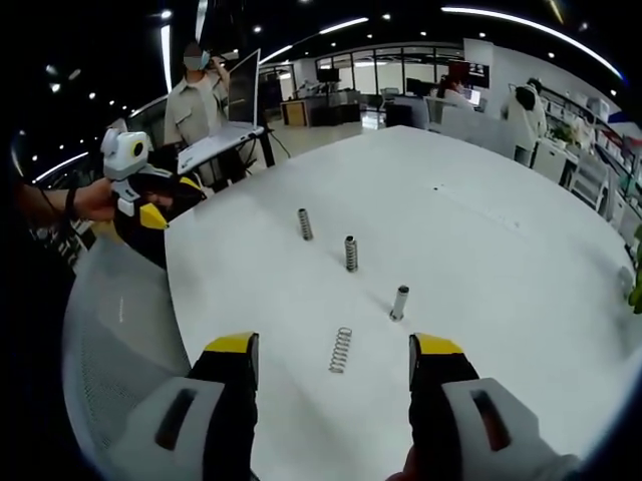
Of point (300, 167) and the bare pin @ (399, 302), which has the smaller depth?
The bare pin @ (399, 302).
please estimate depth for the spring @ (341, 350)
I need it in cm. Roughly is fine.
~22 cm.
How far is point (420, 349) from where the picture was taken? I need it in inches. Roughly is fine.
~3 in.
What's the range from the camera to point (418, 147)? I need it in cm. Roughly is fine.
~70 cm.
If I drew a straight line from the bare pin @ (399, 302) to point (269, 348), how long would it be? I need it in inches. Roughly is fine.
~6 in.
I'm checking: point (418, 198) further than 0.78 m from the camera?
No.
